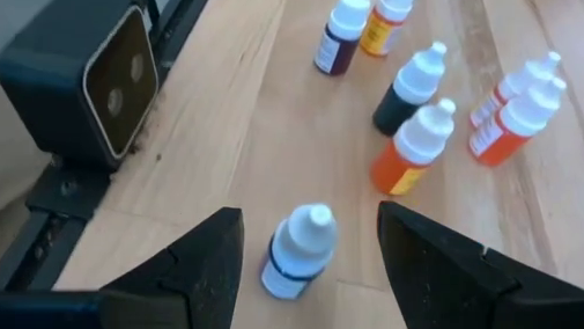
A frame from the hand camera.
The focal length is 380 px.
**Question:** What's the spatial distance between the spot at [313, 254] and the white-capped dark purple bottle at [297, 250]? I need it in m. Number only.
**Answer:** 0.005

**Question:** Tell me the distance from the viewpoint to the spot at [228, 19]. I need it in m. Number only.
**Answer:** 0.207

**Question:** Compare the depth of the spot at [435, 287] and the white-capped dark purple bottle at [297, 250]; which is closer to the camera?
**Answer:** spot at [435, 287]

